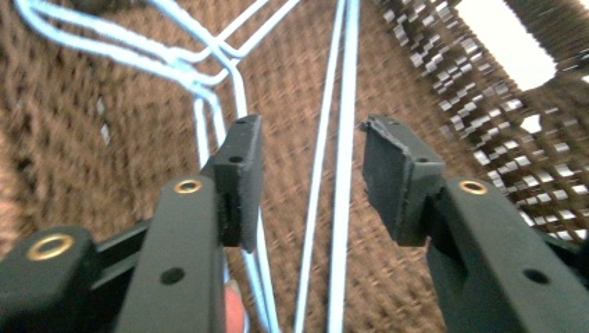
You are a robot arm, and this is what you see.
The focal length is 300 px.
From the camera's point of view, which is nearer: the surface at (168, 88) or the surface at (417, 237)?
the surface at (417, 237)
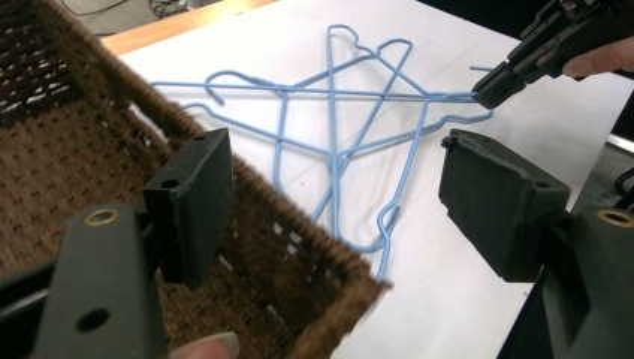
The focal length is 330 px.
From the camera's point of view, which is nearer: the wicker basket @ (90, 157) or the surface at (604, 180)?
the wicker basket @ (90, 157)
